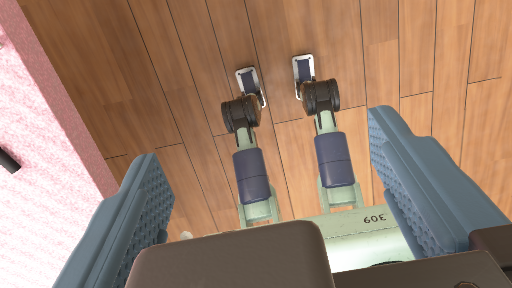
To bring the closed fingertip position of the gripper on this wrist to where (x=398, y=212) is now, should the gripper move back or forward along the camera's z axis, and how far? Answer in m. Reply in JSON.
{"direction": "back", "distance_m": 0.035}

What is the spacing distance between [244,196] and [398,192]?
2.087 ft

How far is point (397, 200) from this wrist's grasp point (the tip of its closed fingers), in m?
0.060

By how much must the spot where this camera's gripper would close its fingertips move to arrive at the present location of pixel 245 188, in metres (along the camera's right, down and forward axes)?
(-0.027, 0.092, 0.592)

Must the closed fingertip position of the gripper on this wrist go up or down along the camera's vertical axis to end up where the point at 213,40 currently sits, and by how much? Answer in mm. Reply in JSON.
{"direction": "up", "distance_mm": 354}

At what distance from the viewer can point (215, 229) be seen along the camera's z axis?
1608mm

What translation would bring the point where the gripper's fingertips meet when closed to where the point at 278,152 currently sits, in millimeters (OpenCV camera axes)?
(87, 29, 1233)

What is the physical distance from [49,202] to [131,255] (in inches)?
19.14

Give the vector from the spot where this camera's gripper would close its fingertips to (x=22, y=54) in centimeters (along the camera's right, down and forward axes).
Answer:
(-28.2, -11.2, 25.1)

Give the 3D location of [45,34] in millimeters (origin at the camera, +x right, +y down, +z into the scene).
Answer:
(-699, -364, 1141)

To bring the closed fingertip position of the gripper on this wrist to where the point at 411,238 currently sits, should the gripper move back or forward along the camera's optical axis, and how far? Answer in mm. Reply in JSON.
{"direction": "back", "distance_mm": 46}

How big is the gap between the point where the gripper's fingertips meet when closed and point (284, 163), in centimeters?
126.8

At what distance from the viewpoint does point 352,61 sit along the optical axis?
3.933 ft

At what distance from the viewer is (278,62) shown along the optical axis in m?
1.198

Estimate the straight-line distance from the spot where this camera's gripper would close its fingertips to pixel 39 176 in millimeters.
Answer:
462

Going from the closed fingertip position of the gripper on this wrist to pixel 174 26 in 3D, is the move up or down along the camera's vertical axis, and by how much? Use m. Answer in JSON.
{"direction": "up", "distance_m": 0.393}

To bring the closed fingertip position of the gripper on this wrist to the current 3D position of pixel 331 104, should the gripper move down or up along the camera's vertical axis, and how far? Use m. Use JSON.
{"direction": "up", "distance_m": 0.097}

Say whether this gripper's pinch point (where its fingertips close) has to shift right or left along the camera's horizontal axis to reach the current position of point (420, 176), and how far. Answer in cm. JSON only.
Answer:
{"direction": "right", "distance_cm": 4.6}

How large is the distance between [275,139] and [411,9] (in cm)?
64.6

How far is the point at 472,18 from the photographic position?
112.8 centimetres
